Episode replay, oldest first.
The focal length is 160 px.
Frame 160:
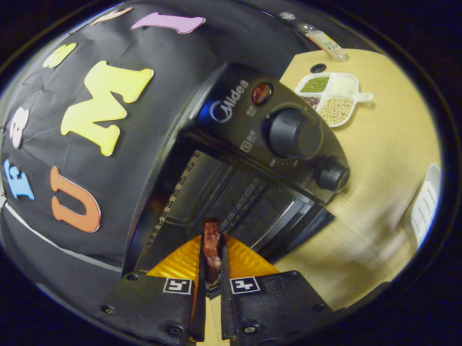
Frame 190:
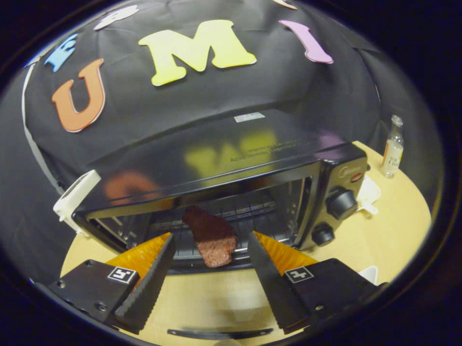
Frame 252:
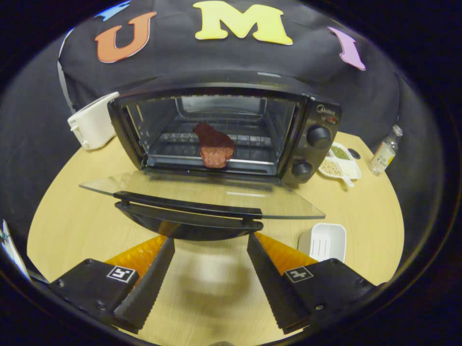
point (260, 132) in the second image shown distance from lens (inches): 7.1
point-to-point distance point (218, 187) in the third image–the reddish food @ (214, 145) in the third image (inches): 3.6
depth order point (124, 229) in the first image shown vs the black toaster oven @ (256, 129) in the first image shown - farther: point (124, 229) in the first image shown
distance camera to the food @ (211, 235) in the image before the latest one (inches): 8.1
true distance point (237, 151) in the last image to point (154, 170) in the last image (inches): 6.8
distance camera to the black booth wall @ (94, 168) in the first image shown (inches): 16.1
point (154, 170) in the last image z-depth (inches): 11.2
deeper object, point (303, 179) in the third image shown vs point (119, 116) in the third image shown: point (303, 179) in the third image shown
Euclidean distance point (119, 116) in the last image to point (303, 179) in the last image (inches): 13.5
